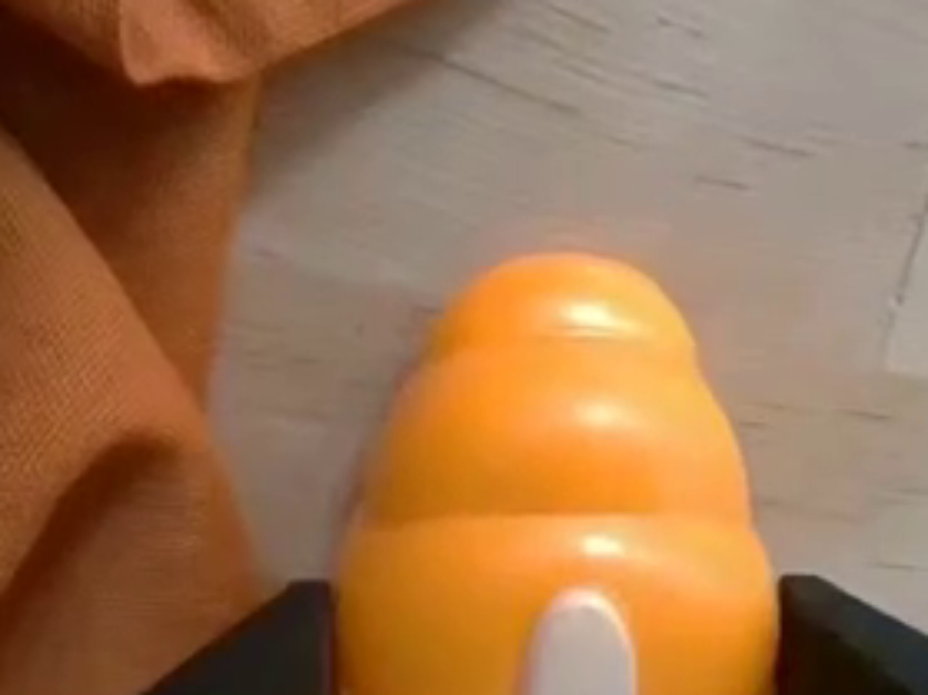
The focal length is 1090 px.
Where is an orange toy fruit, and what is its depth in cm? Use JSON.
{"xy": [553, 593], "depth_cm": 9.1}
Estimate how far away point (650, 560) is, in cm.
9.2
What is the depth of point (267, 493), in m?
0.12
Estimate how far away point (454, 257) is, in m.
0.11
